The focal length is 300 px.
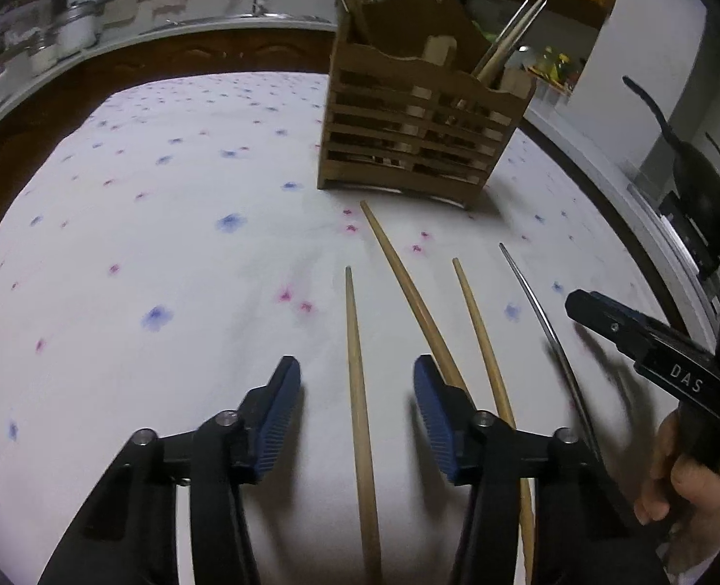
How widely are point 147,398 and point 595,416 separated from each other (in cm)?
28.4

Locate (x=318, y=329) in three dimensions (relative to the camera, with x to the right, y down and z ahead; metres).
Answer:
(-0.022, 0.019, 0.155)

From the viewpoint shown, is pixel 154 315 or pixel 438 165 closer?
pixel 154 315

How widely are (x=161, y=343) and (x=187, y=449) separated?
0.270ft

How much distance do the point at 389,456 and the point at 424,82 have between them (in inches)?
8.58

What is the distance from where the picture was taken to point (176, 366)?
0.124m

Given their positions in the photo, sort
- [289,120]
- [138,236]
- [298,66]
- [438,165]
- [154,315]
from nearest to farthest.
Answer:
[154,315] < [138,236] < [438,165] < [289,120] < [298,66]

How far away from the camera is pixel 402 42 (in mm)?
175

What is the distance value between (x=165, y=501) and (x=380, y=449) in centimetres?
9.7

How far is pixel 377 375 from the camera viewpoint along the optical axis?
5.81 inches

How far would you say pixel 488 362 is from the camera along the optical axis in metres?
0.164

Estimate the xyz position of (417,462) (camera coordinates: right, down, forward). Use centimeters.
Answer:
(2.8, 8.1, 12.5)

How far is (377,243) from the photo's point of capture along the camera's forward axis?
0.659 ft

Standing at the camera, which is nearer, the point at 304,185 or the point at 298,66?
the point at 304,185

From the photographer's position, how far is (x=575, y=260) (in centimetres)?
25.6

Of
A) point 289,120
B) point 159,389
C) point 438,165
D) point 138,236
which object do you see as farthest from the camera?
point 289,120

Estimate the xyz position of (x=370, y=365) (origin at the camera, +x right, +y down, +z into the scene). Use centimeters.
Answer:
(0.6, 3.7, 15.0)

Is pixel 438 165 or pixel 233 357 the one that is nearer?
pixel 233 357

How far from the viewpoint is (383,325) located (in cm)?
16.5

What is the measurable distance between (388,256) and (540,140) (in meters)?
0.561

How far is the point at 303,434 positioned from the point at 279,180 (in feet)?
0.609

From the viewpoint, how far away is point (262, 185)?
0.212 meters

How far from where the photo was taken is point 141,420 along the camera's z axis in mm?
103
